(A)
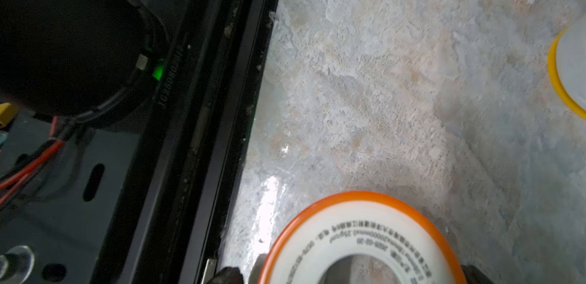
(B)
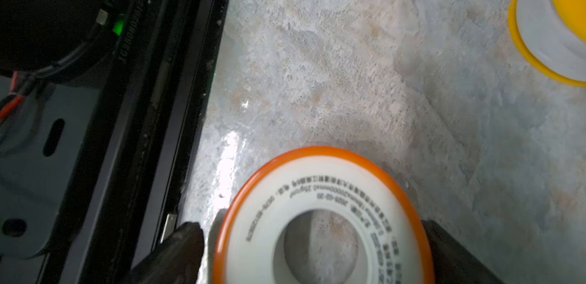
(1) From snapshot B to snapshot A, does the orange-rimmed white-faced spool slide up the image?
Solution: No
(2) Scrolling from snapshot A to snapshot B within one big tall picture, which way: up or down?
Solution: Down
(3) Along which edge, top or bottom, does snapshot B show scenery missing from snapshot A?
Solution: Bottom
